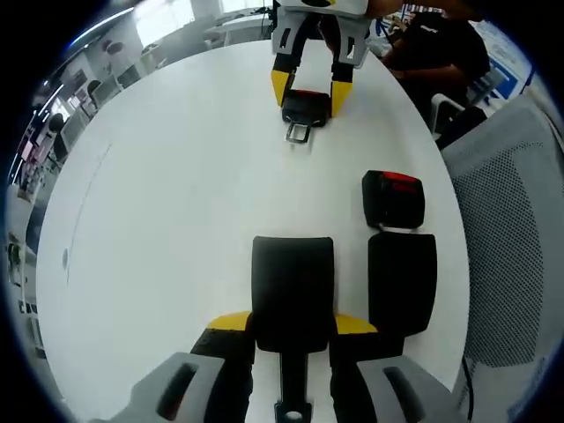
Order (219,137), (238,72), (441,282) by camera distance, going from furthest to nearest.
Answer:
(238,72) → (219,137) → (441,282)

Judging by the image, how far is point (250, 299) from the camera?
12.5cm

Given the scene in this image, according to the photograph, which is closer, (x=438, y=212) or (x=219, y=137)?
(x=438, y=212)

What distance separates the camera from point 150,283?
0.413 ft

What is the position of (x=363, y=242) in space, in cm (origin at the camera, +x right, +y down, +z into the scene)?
(5.8, 1.5, 13.8)

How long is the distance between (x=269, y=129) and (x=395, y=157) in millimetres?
137

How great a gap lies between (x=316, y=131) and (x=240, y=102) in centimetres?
11.1

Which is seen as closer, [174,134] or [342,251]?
[342,251]

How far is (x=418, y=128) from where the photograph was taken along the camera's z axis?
188 millimetres

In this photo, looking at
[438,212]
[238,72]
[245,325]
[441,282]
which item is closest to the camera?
[245,325]

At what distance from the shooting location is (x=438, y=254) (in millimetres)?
132

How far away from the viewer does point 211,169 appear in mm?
162

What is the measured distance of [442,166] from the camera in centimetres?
16.6

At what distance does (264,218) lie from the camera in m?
0.145

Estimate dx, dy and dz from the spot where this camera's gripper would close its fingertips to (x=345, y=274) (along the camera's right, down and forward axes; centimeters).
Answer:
(3.8, -2.1, 1.4)

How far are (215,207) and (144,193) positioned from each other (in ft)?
0.313

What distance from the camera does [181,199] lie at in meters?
0.152

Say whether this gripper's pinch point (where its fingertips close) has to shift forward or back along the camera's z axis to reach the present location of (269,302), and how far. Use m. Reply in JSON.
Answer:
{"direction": "back", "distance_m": 0.022}

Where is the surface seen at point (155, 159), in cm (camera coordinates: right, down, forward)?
(-15.8, -7.7, 17.2)

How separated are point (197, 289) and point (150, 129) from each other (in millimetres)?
244

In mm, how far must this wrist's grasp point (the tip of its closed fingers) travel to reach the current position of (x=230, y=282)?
51

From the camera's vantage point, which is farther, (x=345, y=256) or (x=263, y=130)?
(x=263, y=130)

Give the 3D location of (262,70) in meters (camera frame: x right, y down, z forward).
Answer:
(-0.044, -0.255, 0.233)

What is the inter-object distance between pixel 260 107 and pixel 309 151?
0.094 meters

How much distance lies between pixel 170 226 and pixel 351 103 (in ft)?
0.821

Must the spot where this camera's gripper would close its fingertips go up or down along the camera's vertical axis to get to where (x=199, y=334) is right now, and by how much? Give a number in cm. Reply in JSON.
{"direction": "down", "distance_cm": 2.7}

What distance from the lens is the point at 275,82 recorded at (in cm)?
16.5
